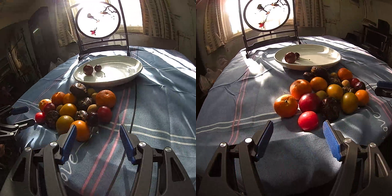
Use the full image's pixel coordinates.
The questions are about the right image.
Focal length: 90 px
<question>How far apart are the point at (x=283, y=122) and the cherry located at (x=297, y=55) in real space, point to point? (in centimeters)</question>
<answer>Roughly 27.3 cm.</answer>
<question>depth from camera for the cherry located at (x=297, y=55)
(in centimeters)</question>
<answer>Roughly 33.4 cm.</answer>
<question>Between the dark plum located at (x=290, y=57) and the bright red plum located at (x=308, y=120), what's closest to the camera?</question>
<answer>The bright red plum.</answer>
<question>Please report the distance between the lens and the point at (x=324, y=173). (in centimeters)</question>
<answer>Roughly 8.6 cm.</answer>
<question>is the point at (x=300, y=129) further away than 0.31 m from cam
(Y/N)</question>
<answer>N.</answer>
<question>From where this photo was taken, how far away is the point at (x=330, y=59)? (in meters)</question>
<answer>Roughly 0.328 m.</answer>
